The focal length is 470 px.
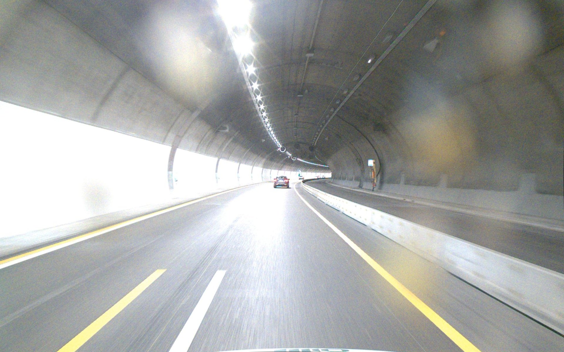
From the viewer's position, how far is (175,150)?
97.0 ft

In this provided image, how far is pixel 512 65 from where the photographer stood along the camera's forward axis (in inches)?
684

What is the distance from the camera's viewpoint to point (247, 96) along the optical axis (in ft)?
116

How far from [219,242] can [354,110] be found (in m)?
32.3

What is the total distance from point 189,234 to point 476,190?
17.3m

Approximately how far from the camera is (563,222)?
15.5 m

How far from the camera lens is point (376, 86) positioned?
101 ft

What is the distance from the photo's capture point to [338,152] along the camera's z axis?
257ft

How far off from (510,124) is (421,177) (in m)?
14.0

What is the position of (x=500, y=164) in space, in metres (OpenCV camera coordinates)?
(9.91, -0.40, 21.95)

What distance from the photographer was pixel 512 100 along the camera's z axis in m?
19.1

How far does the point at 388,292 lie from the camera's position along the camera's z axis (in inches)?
250

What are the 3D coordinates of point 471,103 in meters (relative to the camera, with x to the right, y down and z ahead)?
(8.75, -3.14, 22.40)

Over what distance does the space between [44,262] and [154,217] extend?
8.71 m

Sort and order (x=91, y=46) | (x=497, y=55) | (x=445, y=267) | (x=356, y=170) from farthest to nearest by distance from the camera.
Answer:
(x=356, y=170) → (x=497, y=55) → (x=91, y=46) → (x=445, y=267)

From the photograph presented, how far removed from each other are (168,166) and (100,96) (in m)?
13.0

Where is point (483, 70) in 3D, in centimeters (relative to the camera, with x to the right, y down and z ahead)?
(804, -398, 1933)

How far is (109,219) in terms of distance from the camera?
15.5 metres

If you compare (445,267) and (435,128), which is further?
(435,128)

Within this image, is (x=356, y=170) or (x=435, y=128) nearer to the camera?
(x=435, y=128)

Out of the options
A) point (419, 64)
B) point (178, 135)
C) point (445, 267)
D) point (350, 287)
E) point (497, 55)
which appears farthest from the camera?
point (178, 135)

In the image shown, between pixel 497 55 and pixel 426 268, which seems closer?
pixel 426 268

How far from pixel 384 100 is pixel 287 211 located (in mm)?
15922
